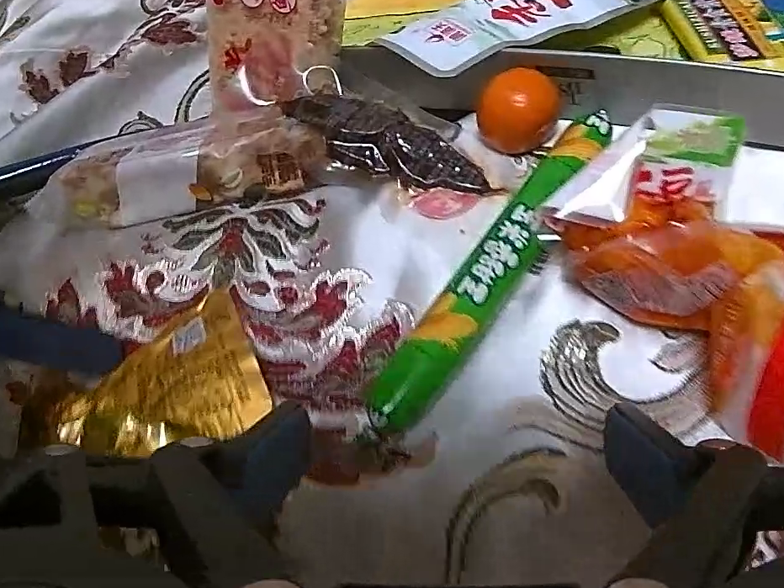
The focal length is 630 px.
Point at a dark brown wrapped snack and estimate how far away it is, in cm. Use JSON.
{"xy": [391, 142], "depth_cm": 22.3}
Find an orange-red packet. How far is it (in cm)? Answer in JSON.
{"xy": [694, 272], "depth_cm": 15.2}
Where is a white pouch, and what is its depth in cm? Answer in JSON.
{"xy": [517, 16], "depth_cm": 25.7}
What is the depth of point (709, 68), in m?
0.204
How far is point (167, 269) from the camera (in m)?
0.218
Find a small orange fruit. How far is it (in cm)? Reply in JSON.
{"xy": [519, 108], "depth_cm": 22.6}
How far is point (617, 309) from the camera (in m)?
0.194
